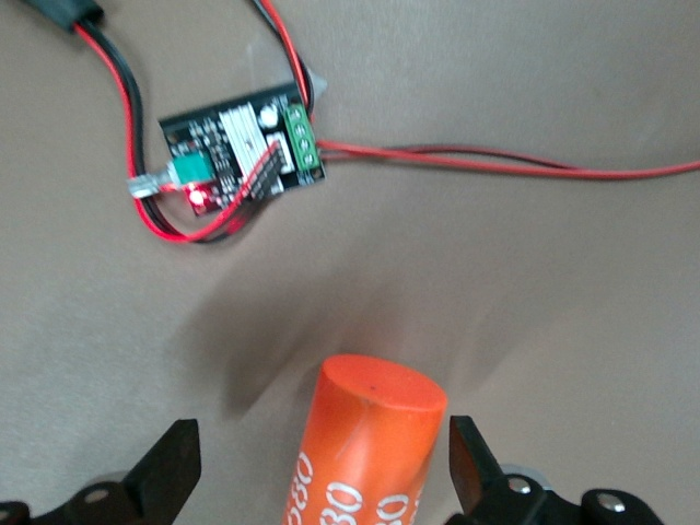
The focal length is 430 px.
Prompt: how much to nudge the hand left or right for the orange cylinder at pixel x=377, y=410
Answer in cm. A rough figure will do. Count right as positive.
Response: 2

